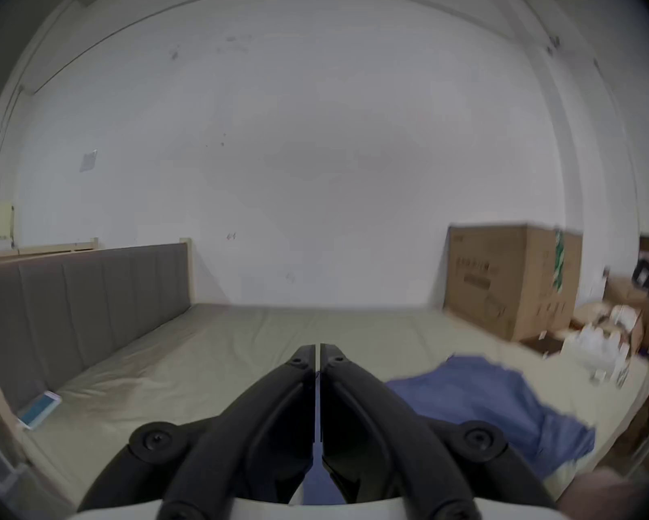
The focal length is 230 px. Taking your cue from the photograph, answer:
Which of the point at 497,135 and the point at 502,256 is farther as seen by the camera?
the point at 497,135

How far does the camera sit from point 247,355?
27.54 inches

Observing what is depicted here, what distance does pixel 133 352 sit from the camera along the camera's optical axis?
58.0 centimetres

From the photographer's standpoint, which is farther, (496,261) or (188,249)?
(188,249)

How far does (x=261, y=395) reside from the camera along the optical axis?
6.8cm

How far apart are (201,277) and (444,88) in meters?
2.02

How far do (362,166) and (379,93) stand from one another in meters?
0.54

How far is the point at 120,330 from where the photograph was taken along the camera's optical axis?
23.24 inches

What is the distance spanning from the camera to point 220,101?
3.655 ft

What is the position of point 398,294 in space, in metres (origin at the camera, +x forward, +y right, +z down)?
(1.289, 0.428, 0.199)

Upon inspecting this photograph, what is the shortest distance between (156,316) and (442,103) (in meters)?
2.05

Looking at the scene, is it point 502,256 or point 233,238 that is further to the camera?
point 233,238

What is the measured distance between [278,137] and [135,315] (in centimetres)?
113.9

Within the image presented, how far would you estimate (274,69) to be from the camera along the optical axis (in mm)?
1114

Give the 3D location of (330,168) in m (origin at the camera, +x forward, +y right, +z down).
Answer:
(1.197, 0.033, -0.501)

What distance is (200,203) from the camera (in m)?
1.18

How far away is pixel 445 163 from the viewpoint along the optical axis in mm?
1221

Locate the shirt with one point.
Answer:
[496,403]
